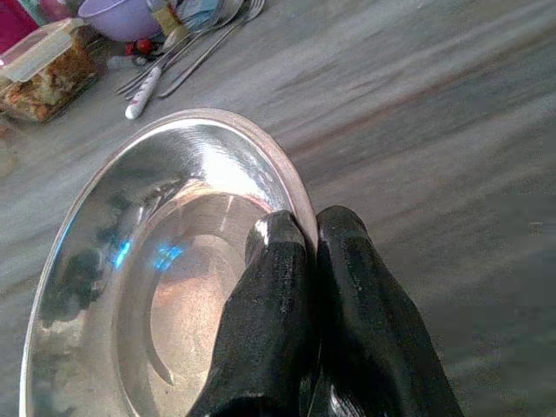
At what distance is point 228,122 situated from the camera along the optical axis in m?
0.126

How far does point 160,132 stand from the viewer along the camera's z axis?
151 mm

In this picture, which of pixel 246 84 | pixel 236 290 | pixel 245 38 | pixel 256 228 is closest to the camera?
pixel 236 290

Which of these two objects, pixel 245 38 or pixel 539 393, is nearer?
pixel 539 393

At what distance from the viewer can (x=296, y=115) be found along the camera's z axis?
0.699 feet

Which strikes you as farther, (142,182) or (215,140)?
(142,182)

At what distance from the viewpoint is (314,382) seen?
6.8 centimetres

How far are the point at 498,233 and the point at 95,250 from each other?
17.5 centimetres

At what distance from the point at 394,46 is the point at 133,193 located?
6.81 inches

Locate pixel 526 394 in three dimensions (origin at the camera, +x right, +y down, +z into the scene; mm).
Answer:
(64, 49, 92)

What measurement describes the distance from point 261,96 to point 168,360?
6.85 inches

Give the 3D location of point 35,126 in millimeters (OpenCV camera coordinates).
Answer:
(-302, -96, 434)

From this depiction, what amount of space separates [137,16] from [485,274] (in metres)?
0.452

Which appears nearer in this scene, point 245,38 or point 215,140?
point 215,140

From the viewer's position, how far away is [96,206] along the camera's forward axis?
0.564ft

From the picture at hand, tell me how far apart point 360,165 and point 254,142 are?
0.228 ft

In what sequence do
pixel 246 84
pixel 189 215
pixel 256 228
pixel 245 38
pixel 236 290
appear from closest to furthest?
pixel 236 290, pixel 256 228, pixel 189 215, pixel 246 84, pixel 245 38

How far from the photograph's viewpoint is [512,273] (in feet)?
0.362

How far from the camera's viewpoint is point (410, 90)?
0.183 m

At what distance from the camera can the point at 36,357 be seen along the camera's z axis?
0.154 metres

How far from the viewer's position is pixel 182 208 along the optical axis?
6.80 inches

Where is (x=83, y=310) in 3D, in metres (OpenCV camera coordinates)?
(-0.094, 0.051, 0.169)

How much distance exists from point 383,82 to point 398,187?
0.254 ft
